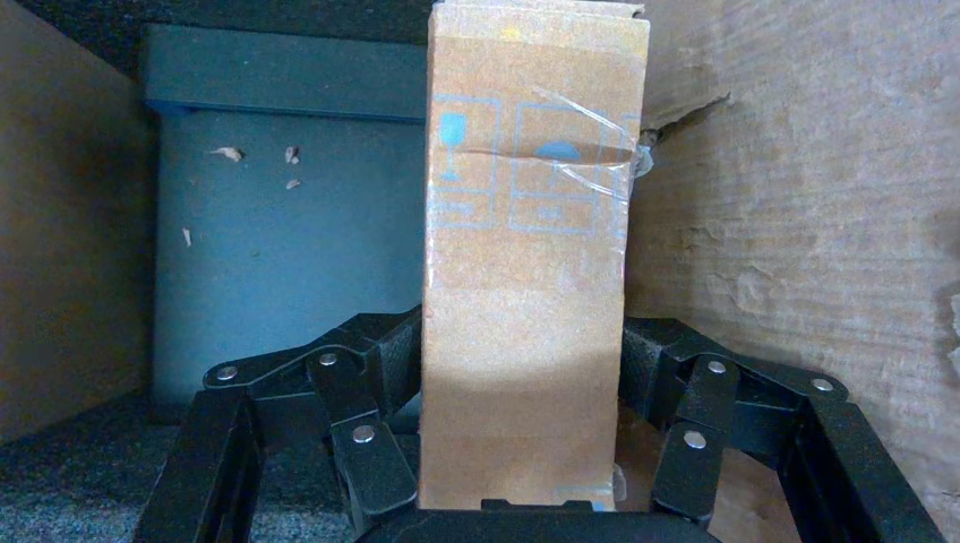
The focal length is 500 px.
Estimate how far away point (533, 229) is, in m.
0.120
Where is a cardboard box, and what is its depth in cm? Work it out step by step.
Pixel: (538, 62)
Edges: (426, 253), (622, 257)
Size in the image = sqrt((622 - 426)^2 + (257 - 253)^2) = 196 px
True size ≈ 4.8 cm
Depth = focal length * true size / size in the image = 500 * 4.8 / 196 = 12.2 cm
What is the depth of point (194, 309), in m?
0.320
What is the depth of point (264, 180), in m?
0.317
